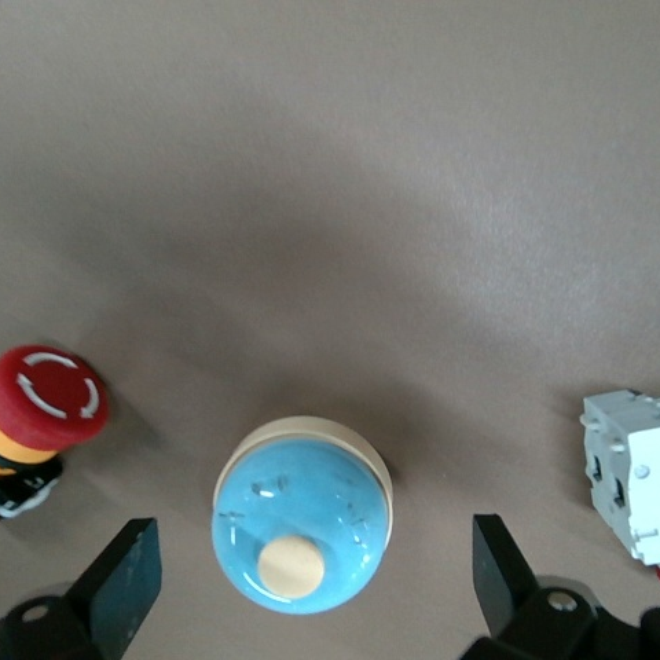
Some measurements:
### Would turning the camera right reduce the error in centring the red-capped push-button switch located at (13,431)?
no

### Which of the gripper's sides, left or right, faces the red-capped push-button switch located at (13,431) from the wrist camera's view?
left

